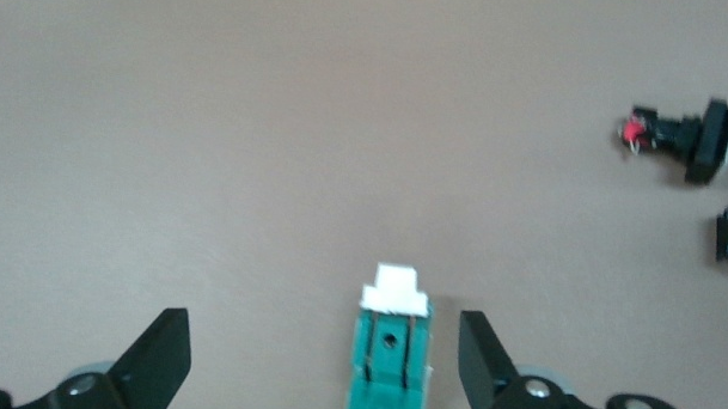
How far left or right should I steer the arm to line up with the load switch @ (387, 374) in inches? right: 1.2 inches
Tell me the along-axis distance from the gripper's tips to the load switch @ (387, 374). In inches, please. 3.7 inches
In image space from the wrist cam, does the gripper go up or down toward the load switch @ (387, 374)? down
